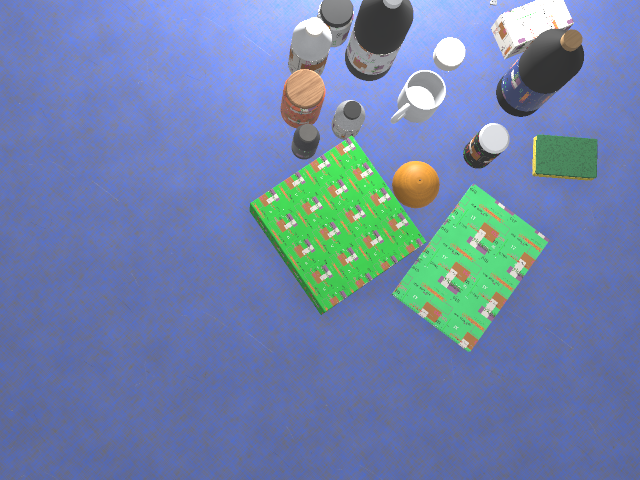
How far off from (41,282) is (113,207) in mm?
179

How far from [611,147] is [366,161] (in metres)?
0.475

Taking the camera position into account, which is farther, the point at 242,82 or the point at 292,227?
the point at 242,82

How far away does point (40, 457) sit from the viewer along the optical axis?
5.838ft

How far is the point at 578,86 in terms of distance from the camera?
194.4 centimetres

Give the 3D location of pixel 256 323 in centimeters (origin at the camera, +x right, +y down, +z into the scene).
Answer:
(-11.1, 14.6, 183.9)

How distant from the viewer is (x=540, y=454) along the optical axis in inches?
72.70

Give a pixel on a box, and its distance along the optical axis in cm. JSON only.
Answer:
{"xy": [336, 225], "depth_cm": 178.7}

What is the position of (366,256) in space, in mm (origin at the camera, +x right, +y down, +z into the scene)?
(79, 28, 1784)

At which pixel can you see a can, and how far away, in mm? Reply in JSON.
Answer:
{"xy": [486, 145], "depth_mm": 1776}

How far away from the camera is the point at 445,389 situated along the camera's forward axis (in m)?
1.849

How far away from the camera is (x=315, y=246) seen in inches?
70.05

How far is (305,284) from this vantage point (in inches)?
69.92

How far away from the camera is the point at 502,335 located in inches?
73.62

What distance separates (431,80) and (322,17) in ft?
0.739

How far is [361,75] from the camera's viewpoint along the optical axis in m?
1.890

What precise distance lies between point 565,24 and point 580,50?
8.67 inches

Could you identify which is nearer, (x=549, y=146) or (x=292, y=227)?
(x=292, y=227)
